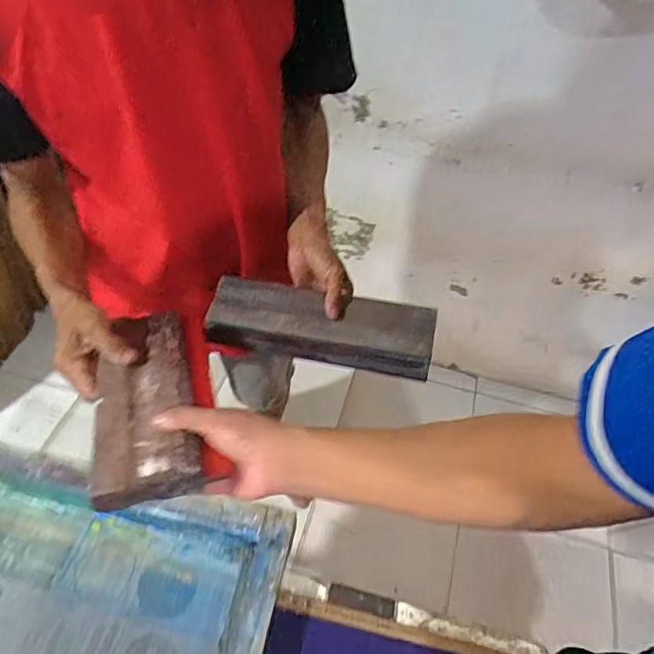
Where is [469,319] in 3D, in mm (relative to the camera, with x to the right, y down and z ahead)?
(478, -25, 1764)

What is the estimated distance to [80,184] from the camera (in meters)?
0.703

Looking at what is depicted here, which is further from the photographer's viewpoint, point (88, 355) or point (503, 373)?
point (503, 373)

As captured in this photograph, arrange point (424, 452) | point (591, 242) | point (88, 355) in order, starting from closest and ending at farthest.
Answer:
point (424, 452)
point (88, 355)
point (591, 242)

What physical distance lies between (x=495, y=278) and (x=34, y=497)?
1.361m

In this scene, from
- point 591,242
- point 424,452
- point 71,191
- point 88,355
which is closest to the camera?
point 424,452

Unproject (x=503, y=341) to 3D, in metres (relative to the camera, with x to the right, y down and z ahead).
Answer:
(0.603, 0.050, 1.803)

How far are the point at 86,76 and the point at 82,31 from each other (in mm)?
48

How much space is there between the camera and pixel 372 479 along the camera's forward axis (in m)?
0.441

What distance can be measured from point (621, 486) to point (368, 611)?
1.235 feet

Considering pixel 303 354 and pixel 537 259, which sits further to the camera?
pixel 537 259

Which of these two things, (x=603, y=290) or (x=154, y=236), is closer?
(x=154, y=236)

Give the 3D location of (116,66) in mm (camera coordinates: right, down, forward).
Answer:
(-223, -276, 560)

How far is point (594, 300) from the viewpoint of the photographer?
1.523 m

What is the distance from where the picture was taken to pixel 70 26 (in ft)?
1.780

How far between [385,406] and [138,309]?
115.7 cm

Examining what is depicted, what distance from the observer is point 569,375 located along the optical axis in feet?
5.715

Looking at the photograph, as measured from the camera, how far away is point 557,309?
164.2 cm

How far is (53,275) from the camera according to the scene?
2.104ft

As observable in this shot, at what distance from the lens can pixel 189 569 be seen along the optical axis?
0.636m

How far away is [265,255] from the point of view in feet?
2.680

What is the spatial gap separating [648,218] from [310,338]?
1075 mm

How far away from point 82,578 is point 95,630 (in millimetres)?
62
